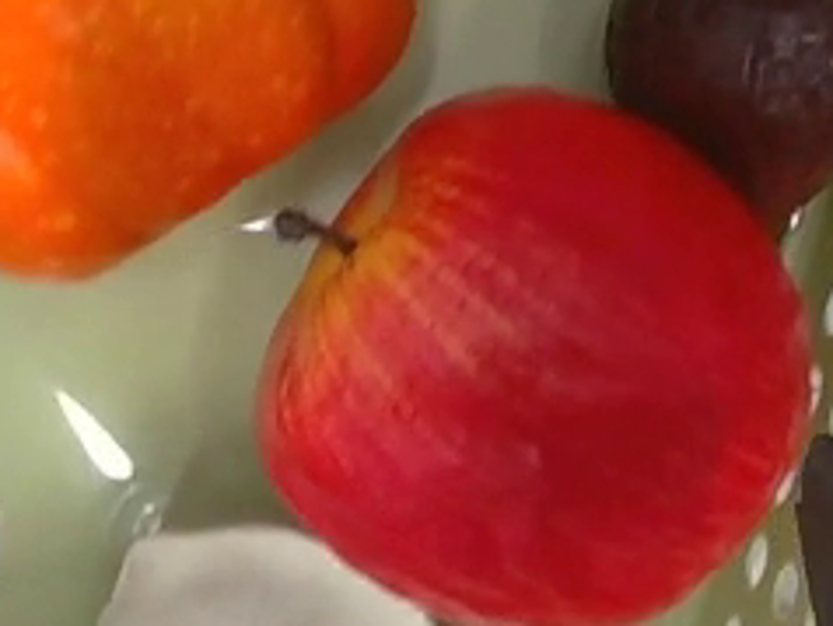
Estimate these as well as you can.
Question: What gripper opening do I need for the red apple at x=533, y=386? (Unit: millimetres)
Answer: 75 mm

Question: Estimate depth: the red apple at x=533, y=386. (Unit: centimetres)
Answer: 17.3 cm

